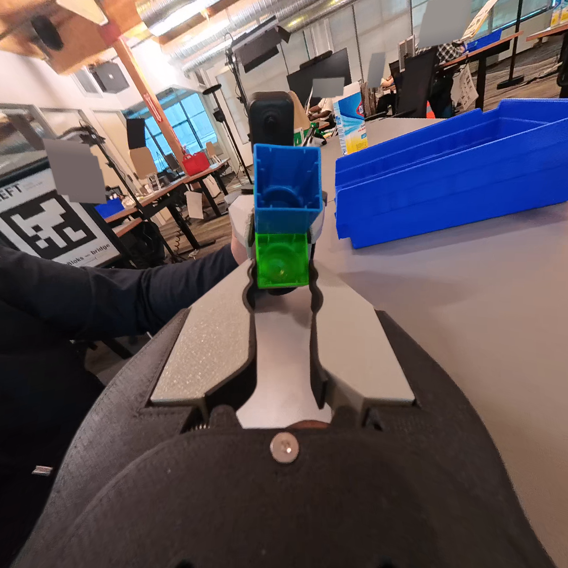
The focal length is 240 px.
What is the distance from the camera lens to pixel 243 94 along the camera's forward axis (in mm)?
1528

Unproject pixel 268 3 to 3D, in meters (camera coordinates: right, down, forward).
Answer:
(-0.278, -5.121, 4.349)

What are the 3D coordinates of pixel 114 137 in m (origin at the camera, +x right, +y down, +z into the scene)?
(-3.447, -2.988, 4.858)

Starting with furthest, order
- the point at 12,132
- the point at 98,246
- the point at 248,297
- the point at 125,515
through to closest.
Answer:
1. the point at 12,132
2. the point at 98,246
3. the point at 248,297
4. the point at 125,515

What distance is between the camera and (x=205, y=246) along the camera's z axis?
321.1 cm

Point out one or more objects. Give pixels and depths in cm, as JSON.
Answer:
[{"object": "red lettered strip", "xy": [152, 107], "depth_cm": 428.5}]

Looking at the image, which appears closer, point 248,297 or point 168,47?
point 248,297

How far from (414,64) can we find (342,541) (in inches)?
105.75

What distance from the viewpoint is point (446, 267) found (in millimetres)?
282

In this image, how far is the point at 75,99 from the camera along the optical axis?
414.5cm

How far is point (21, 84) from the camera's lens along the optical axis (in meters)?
3.398

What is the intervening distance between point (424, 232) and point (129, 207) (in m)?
2.338

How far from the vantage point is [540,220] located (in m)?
0.289

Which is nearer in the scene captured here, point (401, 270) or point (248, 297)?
point (248, 297)

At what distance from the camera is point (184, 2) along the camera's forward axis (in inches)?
125.60

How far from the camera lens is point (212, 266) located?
37.2 centimetres

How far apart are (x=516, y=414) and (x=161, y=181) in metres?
3.142

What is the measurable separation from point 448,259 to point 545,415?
18.4 cm
